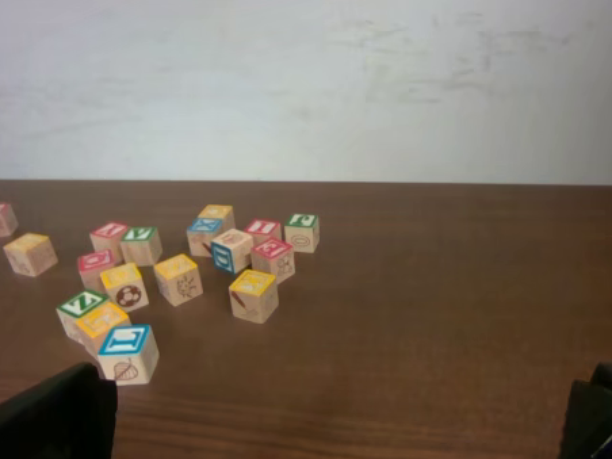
<question>Say how far the yellow-faced cube at (122, 278) is from the plain wooden cube at (255, 298).
Options: 36.6 centimetres | 63.3 centimetres | 21.2 centimetres | 12.3 centimetres</question>
<answer>12.3 centimetres</answer>
<question>What's the camera's distance to the plain wooden cube at (255, 298)?
Options: 55.9 centimetres | 23.0 centimetres | 35.9 centimetres | 87.1 centimetres</question>
<answer>35.9 centimetres</answer>
<question>Any idea how wide the plain wooden cube at (255, 298) is?
Options: 5.7 centimetres | 4.0 centimetres | 11.3 centimetres | 8.0 centimetres</question>
<answer>4.0 centimetres</answer>
<question>What's the range from the camera to the yellow-faced cube at (122, 278)?
Options: 61.1 centimetres | 38.3 centimetres</question>
<answer>38.3 centimetres</answer>
